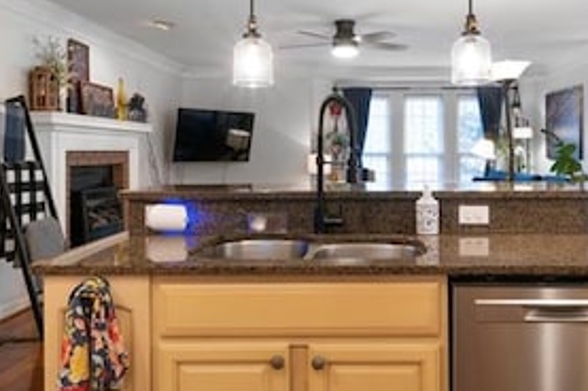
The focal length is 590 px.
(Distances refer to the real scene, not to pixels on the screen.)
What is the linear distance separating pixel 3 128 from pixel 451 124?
604 centimetres

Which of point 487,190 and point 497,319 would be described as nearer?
point 497,319

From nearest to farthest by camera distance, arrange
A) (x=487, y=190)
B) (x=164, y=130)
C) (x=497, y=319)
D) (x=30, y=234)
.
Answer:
(x=497, y=319) < (x=487, y=190) < (x=30, y=234) < (x=164, y=130)

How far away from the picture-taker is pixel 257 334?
5.83 feet

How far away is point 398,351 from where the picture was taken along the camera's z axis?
68.3 inches

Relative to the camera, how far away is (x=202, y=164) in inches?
322

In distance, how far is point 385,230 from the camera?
2.30 m

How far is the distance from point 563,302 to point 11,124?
383cm

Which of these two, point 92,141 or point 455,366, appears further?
point 92,141

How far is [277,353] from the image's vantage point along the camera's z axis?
1775 millimetres

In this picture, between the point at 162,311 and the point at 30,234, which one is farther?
the point at 30,234

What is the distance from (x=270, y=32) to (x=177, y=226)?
3.46 metres

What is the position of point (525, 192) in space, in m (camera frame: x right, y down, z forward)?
(0.88, -0.01, 2.16)

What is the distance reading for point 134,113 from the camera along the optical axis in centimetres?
642

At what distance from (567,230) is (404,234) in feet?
2.02

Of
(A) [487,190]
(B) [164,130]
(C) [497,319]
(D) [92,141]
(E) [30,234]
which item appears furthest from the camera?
(B) [164,130]

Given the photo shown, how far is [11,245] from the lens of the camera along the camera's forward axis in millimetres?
4453

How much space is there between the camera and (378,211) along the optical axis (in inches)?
90.5

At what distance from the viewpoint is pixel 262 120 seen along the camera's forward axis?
325 inches

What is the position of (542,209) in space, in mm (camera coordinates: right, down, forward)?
(946, 49, 2171)

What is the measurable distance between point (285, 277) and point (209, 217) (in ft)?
2.44

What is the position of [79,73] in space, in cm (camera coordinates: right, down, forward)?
(-181, -108, 529)

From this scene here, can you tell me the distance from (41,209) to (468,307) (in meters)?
3.48
